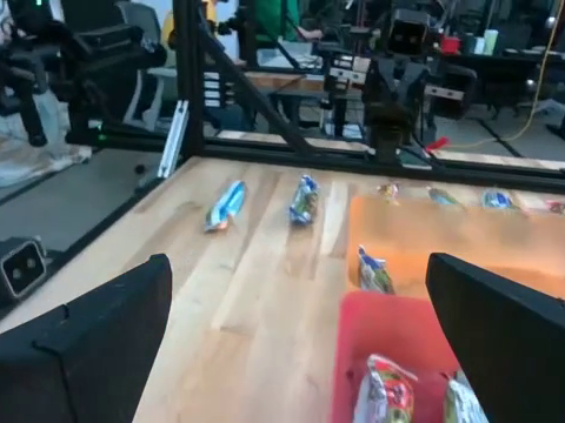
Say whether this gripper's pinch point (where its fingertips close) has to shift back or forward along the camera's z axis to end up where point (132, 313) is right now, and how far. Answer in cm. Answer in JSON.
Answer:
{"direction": "back", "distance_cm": 3.0}

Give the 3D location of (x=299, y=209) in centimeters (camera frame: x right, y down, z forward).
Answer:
(2.3, -0.2, 51.4)

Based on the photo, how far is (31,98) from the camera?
1.970ft

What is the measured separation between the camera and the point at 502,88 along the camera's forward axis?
3626mm

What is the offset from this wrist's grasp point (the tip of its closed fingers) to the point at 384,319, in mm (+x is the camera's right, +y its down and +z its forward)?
(67, 62, 179)

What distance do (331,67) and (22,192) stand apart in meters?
2.66

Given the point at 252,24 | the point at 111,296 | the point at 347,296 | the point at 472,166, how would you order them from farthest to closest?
the point at 252,24 > the point at 472,166 > the point at 347,296 > the point at 111,296

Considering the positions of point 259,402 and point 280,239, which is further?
point 280,239

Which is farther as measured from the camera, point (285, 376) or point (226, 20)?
point (226, 20)

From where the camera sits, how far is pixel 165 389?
0.29 metres

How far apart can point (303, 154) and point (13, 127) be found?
106.34 inches

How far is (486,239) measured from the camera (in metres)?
0.45

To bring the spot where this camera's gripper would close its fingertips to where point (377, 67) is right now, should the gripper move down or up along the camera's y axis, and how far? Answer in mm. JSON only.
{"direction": "up", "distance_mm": 196}

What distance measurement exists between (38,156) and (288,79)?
215.1 cm

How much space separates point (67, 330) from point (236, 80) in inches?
25.85

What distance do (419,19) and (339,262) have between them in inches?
12.31

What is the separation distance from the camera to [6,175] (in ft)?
8.57

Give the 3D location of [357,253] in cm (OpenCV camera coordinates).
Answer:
(8.2, 4.6, 42.6)

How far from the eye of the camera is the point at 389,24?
19.44 inches

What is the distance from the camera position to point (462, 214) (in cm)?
44.4

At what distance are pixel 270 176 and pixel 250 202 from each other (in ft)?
0.34

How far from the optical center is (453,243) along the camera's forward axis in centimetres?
46.0

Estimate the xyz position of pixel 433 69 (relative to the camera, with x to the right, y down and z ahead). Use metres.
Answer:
(0.191, -0.179, 0.486)

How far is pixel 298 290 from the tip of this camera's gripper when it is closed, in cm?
29.7

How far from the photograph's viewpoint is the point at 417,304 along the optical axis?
0.28 m

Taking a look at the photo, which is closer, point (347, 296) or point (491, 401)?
point (491, 401)

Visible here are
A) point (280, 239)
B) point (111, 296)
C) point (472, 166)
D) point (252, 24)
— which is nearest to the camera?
point (111, 296)
